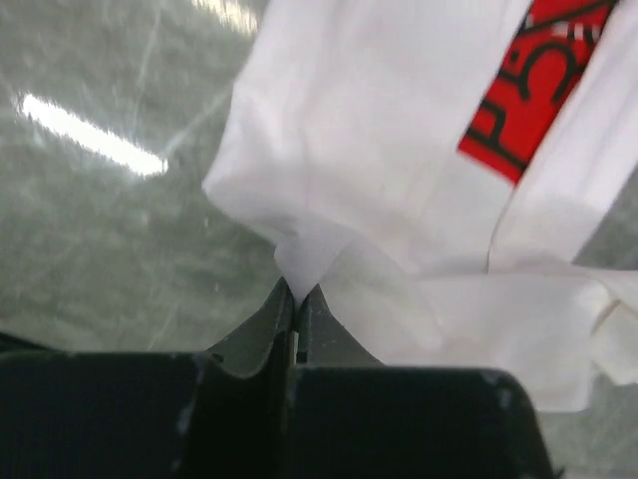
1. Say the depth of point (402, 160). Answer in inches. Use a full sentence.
The z-distance from the camera to point (402, 160) is 9.5 inches.
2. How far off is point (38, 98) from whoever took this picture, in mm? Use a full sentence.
The range from the camera to point (38, 98) is 193 millimeters.
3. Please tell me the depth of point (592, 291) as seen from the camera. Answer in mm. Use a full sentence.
Point (592, 291) sits 256 millimeters from the camera.
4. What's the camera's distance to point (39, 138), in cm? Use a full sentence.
The camera is separated from point (39, 138) by 20.0 centimeters.
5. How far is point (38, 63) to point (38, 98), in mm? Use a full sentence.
The 3D distance between point (38, 63) and point (38, 98) comes to 16 millimeters.
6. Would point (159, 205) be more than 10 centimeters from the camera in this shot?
yes
